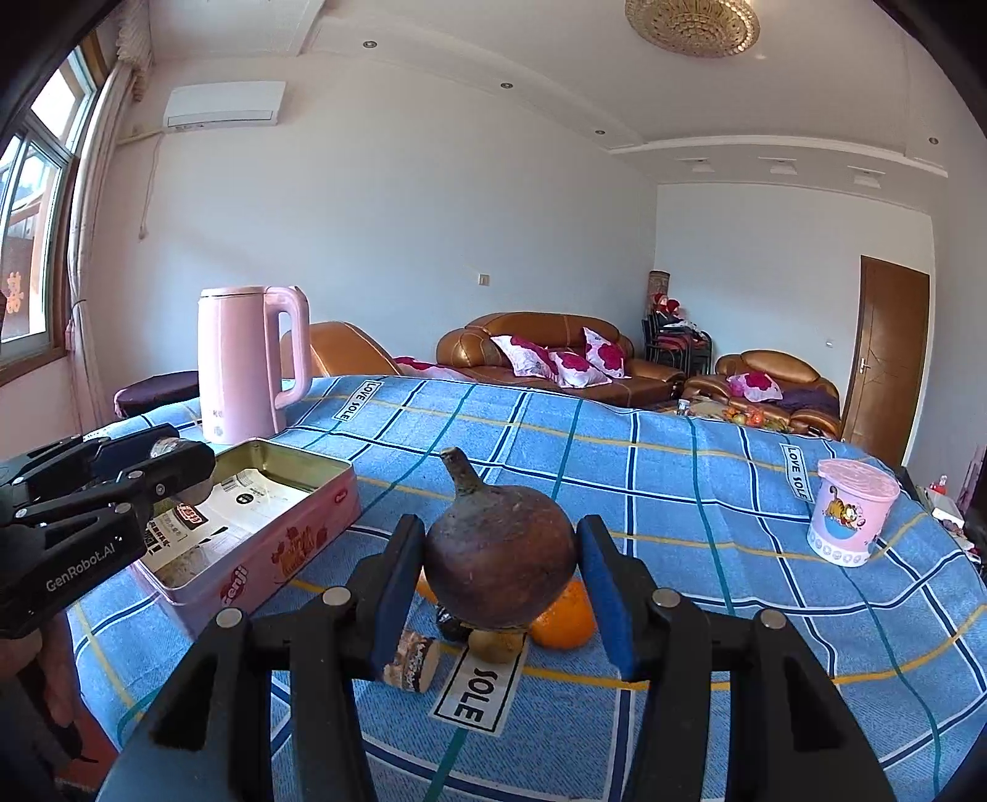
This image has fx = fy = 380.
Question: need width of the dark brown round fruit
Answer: 4.4 centimetres

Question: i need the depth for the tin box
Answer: 21.5 centimetres

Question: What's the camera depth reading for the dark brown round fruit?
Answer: 9.9 centimetres

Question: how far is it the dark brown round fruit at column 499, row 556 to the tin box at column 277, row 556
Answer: 19.7 centimetres

